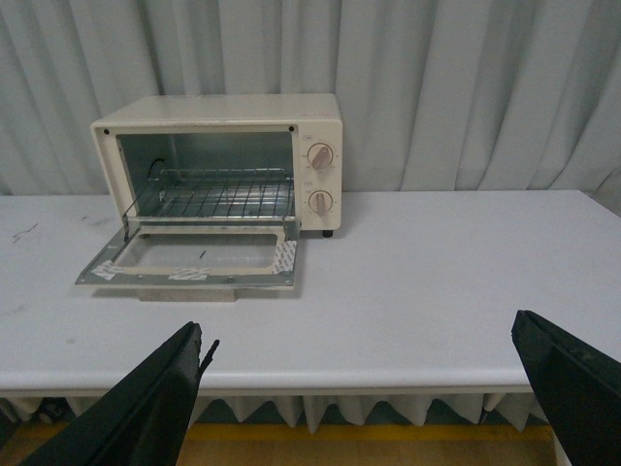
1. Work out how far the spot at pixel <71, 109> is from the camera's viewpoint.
It's roughly 71.6 cm from the lens.
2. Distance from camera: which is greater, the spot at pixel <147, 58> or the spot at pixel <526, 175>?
The spot at pixel <526, 175>, it's more distant.
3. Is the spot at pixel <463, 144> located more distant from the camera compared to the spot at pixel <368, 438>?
No
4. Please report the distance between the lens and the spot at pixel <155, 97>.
I'd say 67.7 cm.
